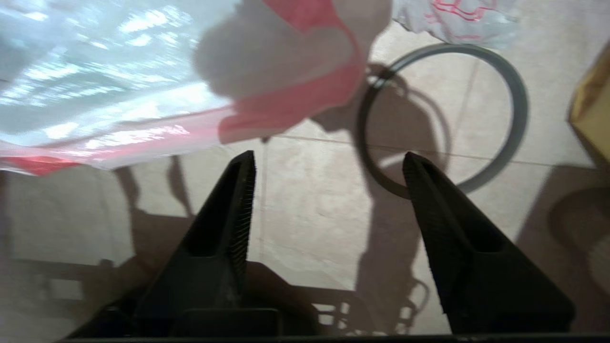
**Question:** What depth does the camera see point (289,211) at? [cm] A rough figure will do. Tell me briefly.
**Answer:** The camera is separated from point (289,211) by 56 cm.

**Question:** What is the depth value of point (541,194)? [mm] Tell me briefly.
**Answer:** In camera coordinates, point (541,194) has a depth of 519 mm.

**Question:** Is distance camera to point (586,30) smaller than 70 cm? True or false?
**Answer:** true

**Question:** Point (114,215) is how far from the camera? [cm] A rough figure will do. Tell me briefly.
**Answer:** The depth of point (114,215) is 58 cm.

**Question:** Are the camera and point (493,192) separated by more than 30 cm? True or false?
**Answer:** true

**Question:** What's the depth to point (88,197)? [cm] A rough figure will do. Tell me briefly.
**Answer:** The z-distance from the camera to point (88,197) is 57 cm.

